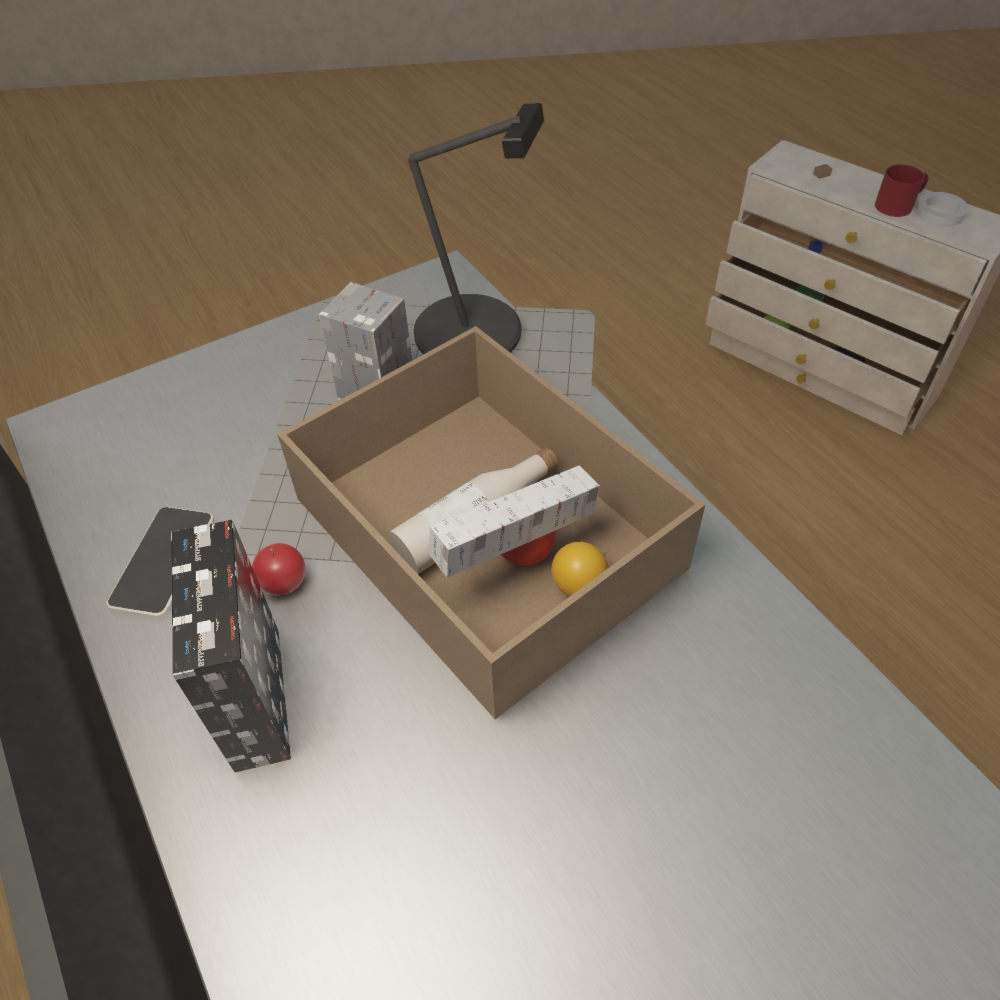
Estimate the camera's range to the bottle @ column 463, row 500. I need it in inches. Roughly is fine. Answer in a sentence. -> The distance from the camera to the bottle @ column 463, row 500 is 41 inches.
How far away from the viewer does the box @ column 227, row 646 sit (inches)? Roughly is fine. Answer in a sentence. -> From the lens, the box @ column 227, row 646 is about 30 inches away.
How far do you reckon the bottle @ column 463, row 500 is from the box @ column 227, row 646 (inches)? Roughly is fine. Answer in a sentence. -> The estimated distance from the box @ column 227, row 646 to the bottle @ column 463, row 500 is 14 inches.
